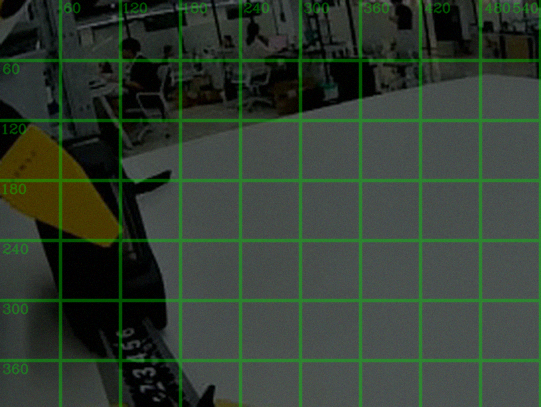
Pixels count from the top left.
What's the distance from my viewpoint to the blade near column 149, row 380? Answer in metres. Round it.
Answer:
Approx. 0.13 m.
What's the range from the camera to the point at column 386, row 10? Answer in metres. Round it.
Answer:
Approx. 5.21 m.
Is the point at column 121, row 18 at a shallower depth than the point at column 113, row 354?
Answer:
No.
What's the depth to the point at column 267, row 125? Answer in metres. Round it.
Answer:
Approx. 0.57 m.
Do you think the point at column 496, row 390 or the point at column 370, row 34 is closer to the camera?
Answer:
The point at column 496, row 390.
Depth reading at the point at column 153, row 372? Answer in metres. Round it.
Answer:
Approx. 0.13 m.
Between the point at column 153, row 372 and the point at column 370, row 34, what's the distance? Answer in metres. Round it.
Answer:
Approx. 5.84 m.
